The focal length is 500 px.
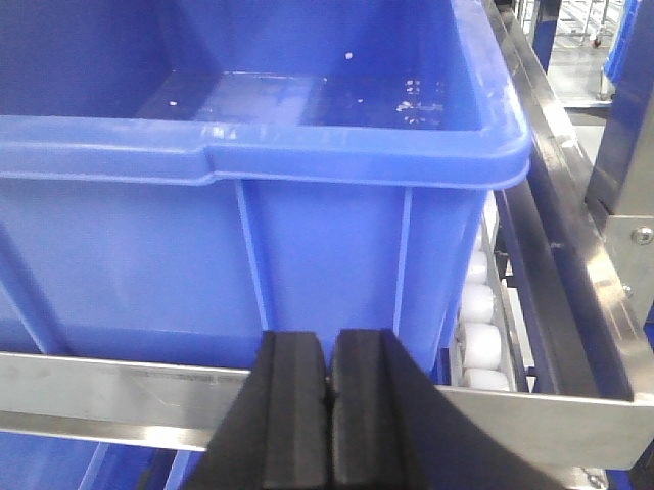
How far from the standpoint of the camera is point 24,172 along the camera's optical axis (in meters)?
0.192

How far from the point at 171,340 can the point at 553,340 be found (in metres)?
0.251

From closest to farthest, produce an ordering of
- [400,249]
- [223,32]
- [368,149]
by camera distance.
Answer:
[368,149] < [400,249] < [223,32]

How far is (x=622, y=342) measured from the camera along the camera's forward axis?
28.7 centimetres

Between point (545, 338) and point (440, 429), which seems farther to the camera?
point (545, 338)

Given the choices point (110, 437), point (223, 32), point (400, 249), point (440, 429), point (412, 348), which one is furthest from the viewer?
point (223, 32)

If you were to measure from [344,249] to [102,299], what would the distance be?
0.139 metres

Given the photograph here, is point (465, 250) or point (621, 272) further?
point (621, 272)

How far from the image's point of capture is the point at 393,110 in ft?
1.843

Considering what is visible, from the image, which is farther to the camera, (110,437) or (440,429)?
(110,437)

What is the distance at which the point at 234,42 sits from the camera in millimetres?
625

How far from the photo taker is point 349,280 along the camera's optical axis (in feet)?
0.802

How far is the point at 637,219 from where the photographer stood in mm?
350

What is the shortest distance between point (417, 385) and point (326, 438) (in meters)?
0.020

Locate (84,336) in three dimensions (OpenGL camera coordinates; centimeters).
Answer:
(-14.2, -6.3, -29.8)

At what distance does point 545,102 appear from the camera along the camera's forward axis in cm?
55.5

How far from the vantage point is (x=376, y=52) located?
2.025 feet

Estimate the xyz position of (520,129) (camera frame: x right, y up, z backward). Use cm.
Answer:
(7.0, 3.6, -18.5)

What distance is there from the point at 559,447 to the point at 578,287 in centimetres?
10.7

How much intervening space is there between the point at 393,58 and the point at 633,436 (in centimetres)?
47.9

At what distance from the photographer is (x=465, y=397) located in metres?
0.276

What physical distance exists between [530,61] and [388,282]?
51.8cm

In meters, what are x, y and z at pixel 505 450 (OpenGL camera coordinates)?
(0.026, -0.033, -0.075)
